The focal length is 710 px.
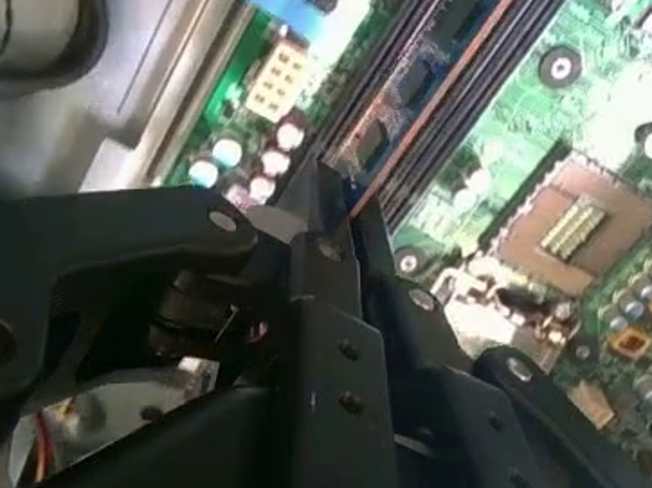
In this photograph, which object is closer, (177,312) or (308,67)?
(177,312)

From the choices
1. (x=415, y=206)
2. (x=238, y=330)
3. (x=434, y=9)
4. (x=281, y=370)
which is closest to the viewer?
(x=281, y=370)

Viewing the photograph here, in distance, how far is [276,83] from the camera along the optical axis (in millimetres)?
186

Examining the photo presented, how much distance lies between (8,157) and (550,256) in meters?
0.17

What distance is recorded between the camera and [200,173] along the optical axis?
20.2cm

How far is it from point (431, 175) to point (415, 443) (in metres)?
0.12

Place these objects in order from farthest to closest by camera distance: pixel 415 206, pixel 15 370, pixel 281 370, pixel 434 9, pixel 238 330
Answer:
1. pixel 415 206
2. pixel 434 9
3. pixel 238 330
4. pixel 281 370
5. pixel 15 370

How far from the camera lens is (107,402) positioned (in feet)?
0.90

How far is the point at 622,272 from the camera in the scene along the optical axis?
23.4cm

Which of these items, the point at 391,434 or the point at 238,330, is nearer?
the point at 391,434

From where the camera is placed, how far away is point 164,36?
0.663 ft

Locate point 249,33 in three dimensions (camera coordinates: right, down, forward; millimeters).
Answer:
(-21, -57, 190)

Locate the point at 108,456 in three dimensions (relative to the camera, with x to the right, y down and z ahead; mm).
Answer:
(-21, 21, 70)

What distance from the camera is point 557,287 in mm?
233

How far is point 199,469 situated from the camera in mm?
73

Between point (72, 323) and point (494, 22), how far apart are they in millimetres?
137

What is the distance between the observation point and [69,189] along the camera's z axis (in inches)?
8.95

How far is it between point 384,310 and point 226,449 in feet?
0.15

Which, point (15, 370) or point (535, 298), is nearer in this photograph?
point (15, 370)

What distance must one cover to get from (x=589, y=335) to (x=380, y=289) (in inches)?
5.91

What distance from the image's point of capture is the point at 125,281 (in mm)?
95

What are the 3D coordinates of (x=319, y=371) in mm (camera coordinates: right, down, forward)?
(-1, 15, 85)
